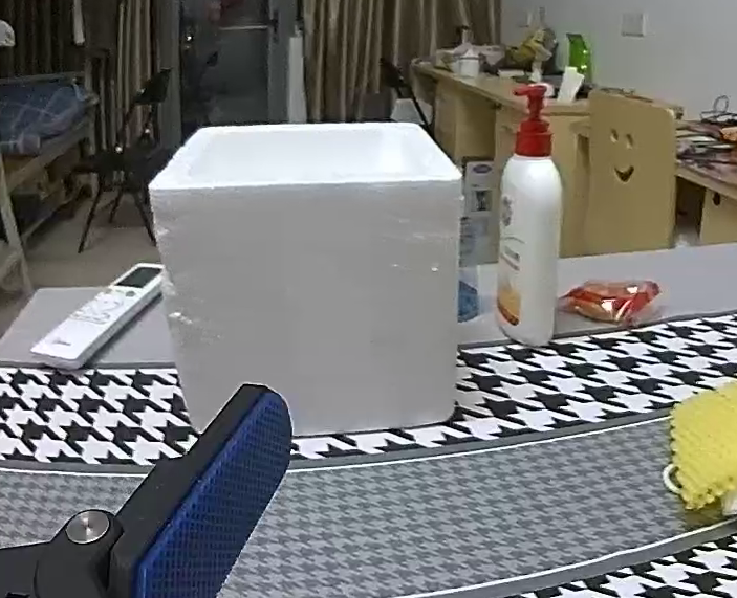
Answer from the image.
Behind the spot at pixel (477, 461), at a greater camera distance, sits the spot at pixel (497, 58), by 2.5 m.
Behind the spot at pixel (82, 545), at a greater camera distance, sits the spot at pixel (79, 449), by 0.3 m.
Along the camera's viewing axis, the spot at pixel (442, 31) is 3.7 m out.
The straight-line distance between the spot at pixel (484, 42) and the spot at pixel (442, 31) is 0.3 m.
The real-world distance between the spot at pixel (82, 545) and the spot at pixel (91, 134) is approximately 3.9 m.
In the real scene, the spot at pixel (79, 449) and the spot at pixel (497, 58) are separated by 2.9 m, point to point.
The estimated depth of the spot at pixel (91, 134) from the camera is 3.5 m.
The spot at pixel (484, 42) has a depth from the camera of 3.7 m.
